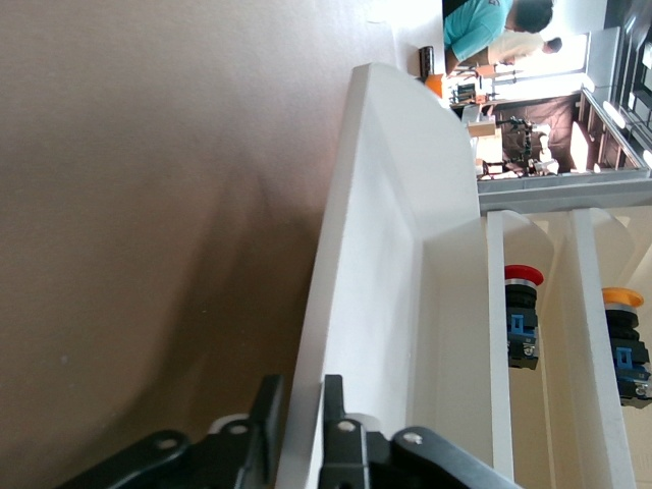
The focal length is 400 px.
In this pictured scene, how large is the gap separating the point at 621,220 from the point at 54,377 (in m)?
0.400

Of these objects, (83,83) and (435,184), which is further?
(435,184)

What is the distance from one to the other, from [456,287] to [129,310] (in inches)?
10.32

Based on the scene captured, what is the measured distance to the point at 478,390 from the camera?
29.2 cm

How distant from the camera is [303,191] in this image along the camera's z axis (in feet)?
1.115

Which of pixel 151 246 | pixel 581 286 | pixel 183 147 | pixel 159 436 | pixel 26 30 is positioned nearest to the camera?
pixel 159 436

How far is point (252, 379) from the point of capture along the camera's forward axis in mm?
266

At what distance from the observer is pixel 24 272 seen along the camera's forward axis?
0.137 meters

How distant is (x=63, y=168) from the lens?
0.150 meters

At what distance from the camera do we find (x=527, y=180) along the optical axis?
14.38 inches

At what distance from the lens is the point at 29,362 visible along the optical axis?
0.454ft

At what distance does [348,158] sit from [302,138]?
0.153 meters

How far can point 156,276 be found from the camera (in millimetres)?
191

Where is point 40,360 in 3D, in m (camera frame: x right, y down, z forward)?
(-0.105, 0.040, 0.142)

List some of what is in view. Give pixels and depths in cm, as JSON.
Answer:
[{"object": "drawer", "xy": [387, 255], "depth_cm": 29.0}, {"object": "red button", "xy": [523, 275], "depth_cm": 31.7}]

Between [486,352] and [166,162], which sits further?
[486,352]

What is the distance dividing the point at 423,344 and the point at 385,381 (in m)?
0.077

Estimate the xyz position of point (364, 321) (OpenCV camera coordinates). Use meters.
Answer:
(0.022, 0.045, 0.244)
